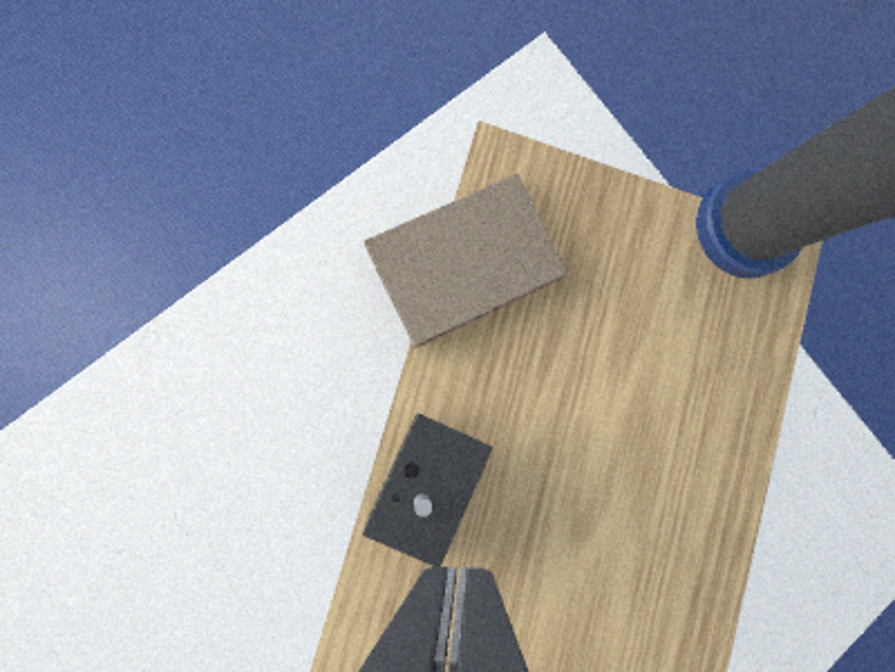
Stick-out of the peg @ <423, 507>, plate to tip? Around 23 mm
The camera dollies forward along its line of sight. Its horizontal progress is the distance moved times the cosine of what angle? Around 81 degrees
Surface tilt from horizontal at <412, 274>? Around 0 degrees
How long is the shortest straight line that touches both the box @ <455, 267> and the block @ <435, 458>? Around 50 mm
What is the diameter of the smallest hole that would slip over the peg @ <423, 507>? Around 11 mm
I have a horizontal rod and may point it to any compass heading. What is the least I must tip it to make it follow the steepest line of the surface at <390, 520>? Around 0 degrees
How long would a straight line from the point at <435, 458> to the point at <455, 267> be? Around 150 mm
